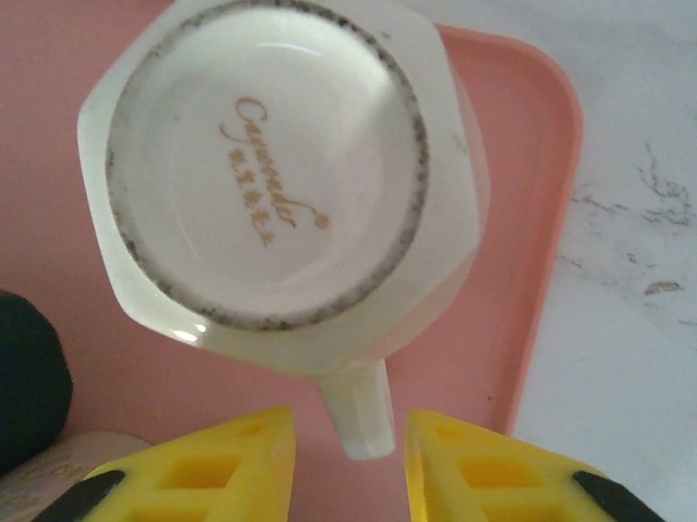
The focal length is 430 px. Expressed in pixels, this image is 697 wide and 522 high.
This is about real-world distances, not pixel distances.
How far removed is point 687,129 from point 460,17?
0.10 m

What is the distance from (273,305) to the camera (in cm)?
6.2

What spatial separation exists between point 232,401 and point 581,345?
0.14 m

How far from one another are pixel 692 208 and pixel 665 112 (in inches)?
1.51

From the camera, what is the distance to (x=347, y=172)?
0.06 meters

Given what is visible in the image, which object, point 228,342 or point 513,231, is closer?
point 228,342

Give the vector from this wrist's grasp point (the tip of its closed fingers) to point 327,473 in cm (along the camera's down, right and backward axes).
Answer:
(5.0, -0.9, -8.1)

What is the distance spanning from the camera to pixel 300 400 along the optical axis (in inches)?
6.86

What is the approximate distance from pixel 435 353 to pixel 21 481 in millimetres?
152

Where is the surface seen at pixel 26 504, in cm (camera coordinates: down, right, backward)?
(7.5, -10.0, -13.3)

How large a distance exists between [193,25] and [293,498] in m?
0.17

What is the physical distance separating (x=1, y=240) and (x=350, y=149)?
0.618 feet

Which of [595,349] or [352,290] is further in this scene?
[595,349]

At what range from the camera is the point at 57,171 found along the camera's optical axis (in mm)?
176

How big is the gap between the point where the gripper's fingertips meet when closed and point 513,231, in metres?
0.11

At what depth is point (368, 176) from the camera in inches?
2.39

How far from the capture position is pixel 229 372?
0.18 meters

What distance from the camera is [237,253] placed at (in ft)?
0.20

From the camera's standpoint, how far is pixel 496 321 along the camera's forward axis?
0.17 meters

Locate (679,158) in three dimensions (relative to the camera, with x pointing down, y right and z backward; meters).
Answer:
(-0.041, 0.128, -0.164)

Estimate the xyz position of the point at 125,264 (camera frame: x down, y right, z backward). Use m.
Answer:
(0.000, -0.032, -0.062)

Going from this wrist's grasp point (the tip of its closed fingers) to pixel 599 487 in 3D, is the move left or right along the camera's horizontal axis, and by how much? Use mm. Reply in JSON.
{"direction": "right", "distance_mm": 35}

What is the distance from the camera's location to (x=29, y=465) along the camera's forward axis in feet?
0.51

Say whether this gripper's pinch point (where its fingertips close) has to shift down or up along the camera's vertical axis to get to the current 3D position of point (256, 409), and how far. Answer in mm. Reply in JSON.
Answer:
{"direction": "down", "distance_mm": 24}

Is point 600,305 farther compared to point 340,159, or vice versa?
point 600,305
